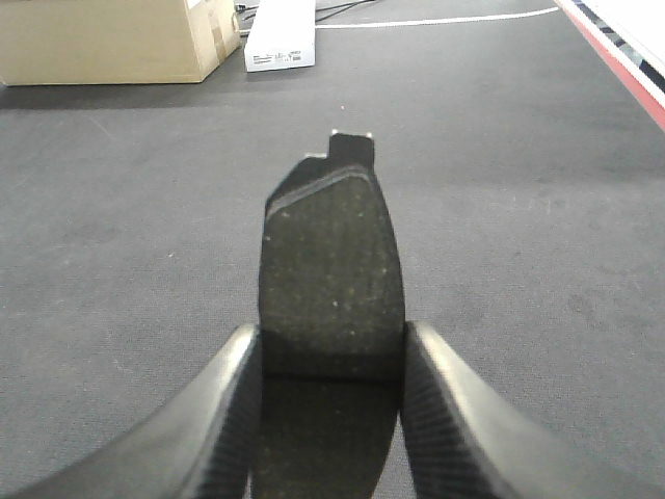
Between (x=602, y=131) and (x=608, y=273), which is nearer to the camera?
(x=608, y=273)

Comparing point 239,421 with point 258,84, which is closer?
point 239,421

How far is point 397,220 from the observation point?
1.931ft

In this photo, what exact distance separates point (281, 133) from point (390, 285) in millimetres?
708

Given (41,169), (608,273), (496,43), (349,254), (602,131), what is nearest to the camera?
(349,254)

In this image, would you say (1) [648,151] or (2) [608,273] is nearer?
(2) [608,273]

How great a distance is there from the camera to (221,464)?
0.076 meters

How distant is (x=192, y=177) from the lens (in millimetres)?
716

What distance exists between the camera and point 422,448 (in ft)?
0.332

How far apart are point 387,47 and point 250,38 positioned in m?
0.285

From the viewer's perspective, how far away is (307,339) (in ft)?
0.417

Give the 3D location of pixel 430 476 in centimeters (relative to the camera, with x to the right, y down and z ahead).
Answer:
(1.8, 4.5, 9.5)

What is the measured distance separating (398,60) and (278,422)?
986 millimetres

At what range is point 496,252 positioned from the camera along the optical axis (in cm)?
52.9

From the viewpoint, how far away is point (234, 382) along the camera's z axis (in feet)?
0.292

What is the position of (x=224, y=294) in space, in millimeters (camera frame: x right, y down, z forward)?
(-107, 61, 515)

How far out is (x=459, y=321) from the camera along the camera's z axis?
0.458 metres

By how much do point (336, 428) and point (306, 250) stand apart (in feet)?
0.152

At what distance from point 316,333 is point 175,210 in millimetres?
562

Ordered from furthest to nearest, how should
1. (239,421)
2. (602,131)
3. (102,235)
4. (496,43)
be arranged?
(496,43) → (602,131) → (102,235) → (239,421)

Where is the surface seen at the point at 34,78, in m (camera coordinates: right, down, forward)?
(-0.614, -0.321, 1.071)

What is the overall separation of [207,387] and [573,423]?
36.1 cm

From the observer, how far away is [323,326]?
0.416 ft
